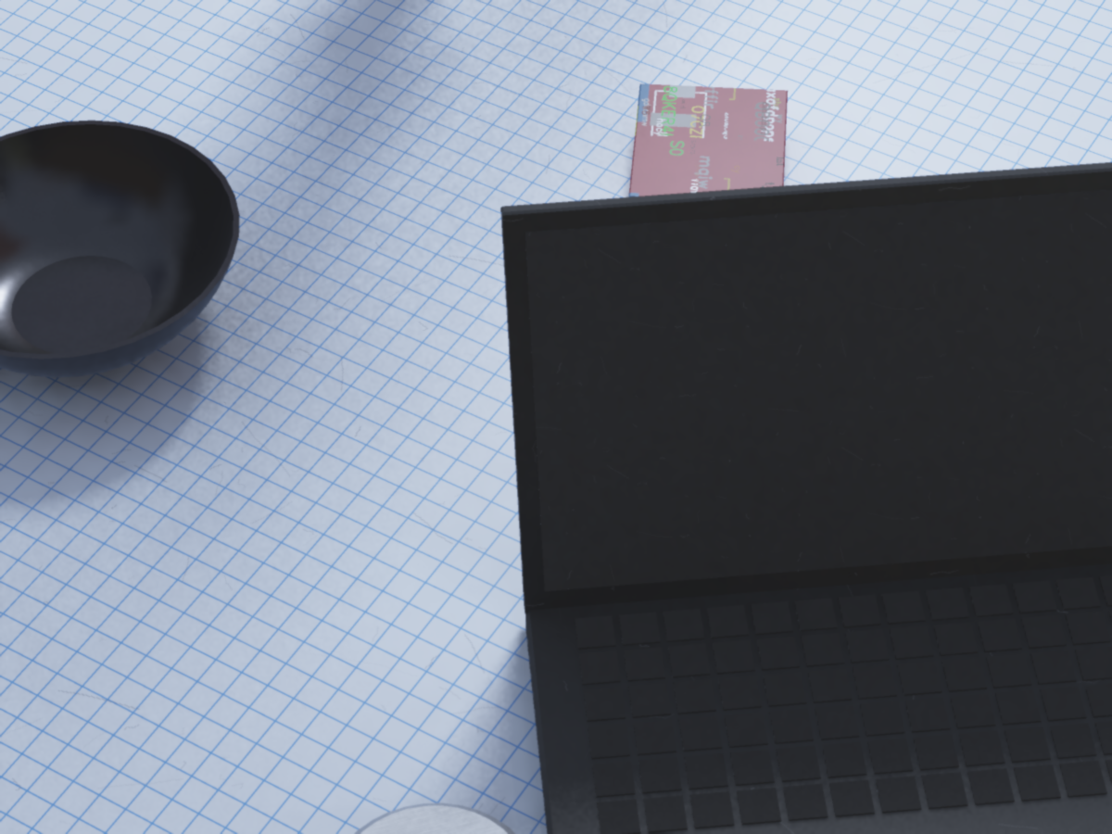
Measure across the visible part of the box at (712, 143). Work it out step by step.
Real size ≈ 7.5 cm
Edges: (633, 140), (785, 147)
Size in pixels = √((785 − 633)² + (147 − 140)²) = 152 px
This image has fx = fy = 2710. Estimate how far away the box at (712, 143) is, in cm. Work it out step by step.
Depth = focal length × real size / size in pixels = 2710 × 7.5 / 152 = 133.7 cm
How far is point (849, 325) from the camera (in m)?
1.114
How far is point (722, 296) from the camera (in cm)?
110.3
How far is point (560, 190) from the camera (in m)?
1.363
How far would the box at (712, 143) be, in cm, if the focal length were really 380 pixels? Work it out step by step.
Depth = focal length × real size / size in pixels = 380 × 7.5 / 152 = 18.8 cm
